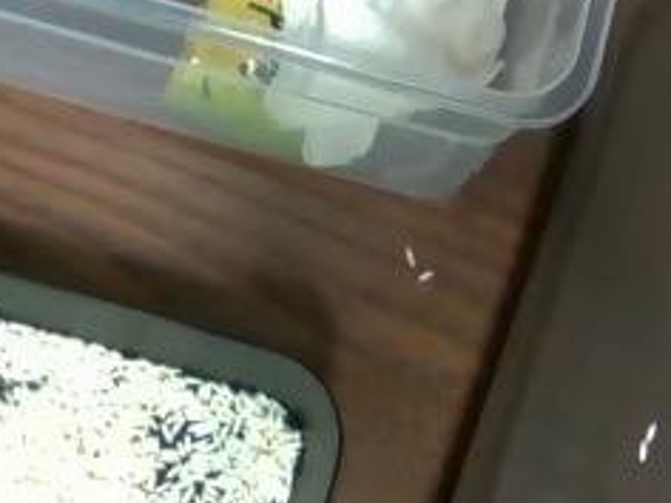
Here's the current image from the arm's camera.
Query: Depth reading at the spot at x=578, y=126?
Result: It's 34.1 cm away.
Query: Tell me if the spot at x=180, y=115 is farther away than the spot at x=55, y=29. Yes or no?
Result: yes
Query: The spot at x=595, y=362 — depth?
Result: Around 31.7 cm.
